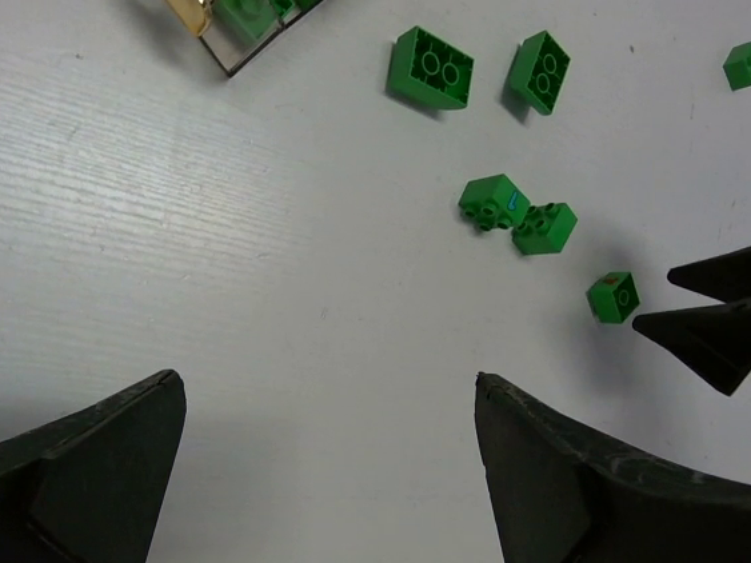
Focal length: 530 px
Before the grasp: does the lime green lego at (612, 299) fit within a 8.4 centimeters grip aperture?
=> yes
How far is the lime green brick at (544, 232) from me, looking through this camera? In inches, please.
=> 14.3 inches
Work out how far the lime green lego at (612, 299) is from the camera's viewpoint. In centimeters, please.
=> 42.0 centimeters
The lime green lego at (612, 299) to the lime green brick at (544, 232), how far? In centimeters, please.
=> 10.5 centimeters
